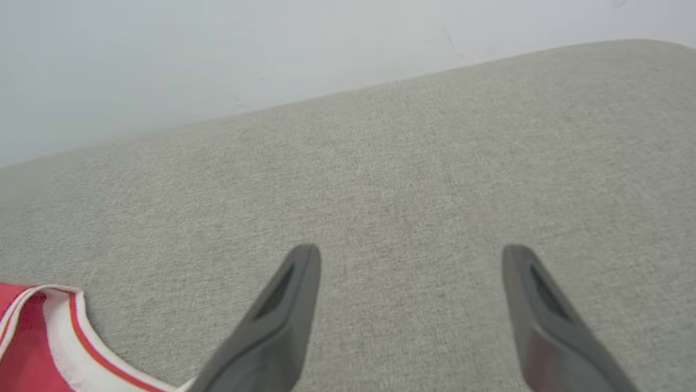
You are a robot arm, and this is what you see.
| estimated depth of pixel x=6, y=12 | 54.2cm. |
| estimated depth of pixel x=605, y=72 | 35.6cm. |
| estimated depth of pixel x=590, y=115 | 30.7cm. |
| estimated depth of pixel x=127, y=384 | 21.4cm. |
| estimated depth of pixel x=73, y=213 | 34.7cm. |
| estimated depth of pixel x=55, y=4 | 53.7cm. |
